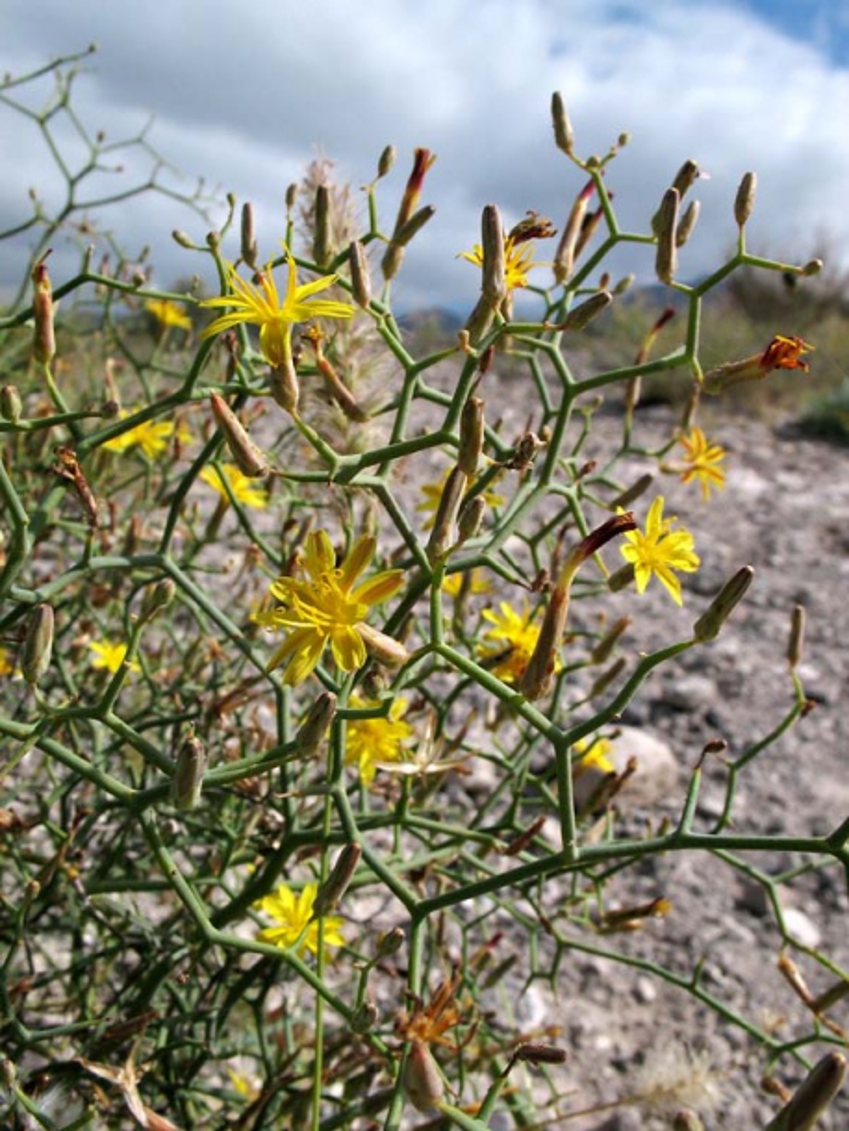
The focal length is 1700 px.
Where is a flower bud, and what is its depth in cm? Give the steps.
Position in the image: (43, 316)
Edges: (41, 260), (45, 364)
Size in pixels = √((45 - 41)² + (364 - 260)²) = 104 px
Actual size ≈ 1.3 cm
Distance = focal length × actual size / size in pixels = 1700 × 1.3 / 104 = 21.2 cm
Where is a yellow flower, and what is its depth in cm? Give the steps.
Position in the image: (273, 310)
Edges: (201, 304), (347, 303)
Size in pixels = √((347 - 201)² + (304 - 303)²) = 146 px
Actual size ≈ 1.8 cm
Distance = focal length × actual size / size in pixels = 1700 × 1.8 / 146 = 21.0 cm
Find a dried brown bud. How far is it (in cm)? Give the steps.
Position in the image: (668, 236)
Edges: (666, 282), (670, 190)
Size in pixels = √((670 - 666)² + (282 - 190)²) = 92 px
Actual size ≈ 1.2 cm
Distance = focal length × actual size / size in pixels = 1700 × 1.2 / 92 = 22.2 cm
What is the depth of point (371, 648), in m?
0.191
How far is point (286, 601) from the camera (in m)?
0.199
